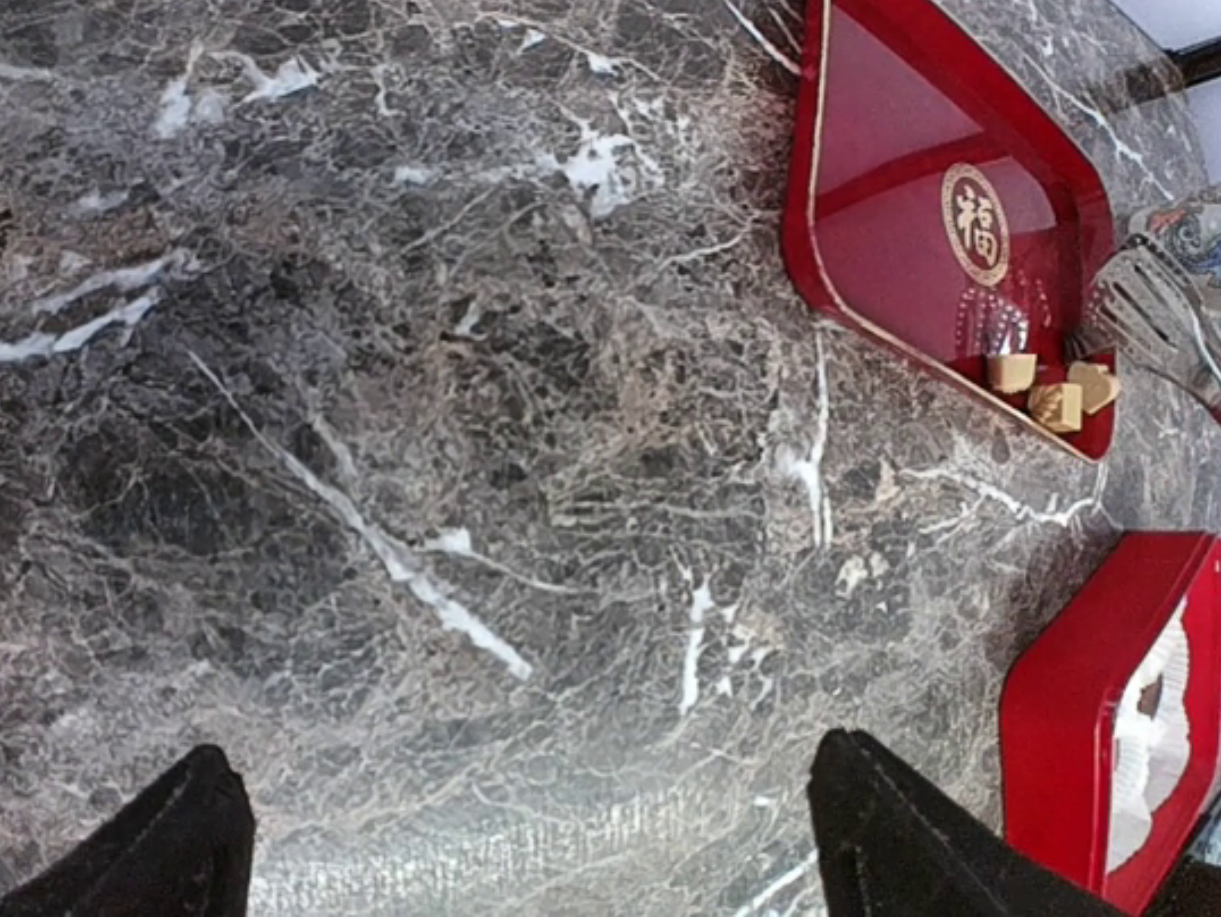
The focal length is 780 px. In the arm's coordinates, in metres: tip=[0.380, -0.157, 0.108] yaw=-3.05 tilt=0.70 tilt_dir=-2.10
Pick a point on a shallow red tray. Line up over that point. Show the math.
Shallow red tray: pixel (947, 219)
Where the gripper would land: (359, 652)
Gap right in the image ≈ 0.238 m
Gap up in the image ≈ 0.141 m
Image right, in the arm's axes = (cos(yaw), sin(yaw)) = (cos(-3.05), sin(-3.05)) = (-0.996, -0.091)
Image up, in the arm's axes = (-sin(yaw), cos(yaw)) = (0.091, -0.996)
Move = gap right × image right + gap up × image up = 0.238 × (-0.996, -0.091) + 0.141 × (0.091, -0.996) = (-0.224, -0.162) m
New position = tip + move = (0.380, -0.157) + (-0.224, -0.162) = (0.156, -0.319) m
Distance to move = √((-0.224)² + (-0.162)²) = 0.276 m
Lined up before moving (within 0.02 m)? 0.276 ≥ 0.02, so no
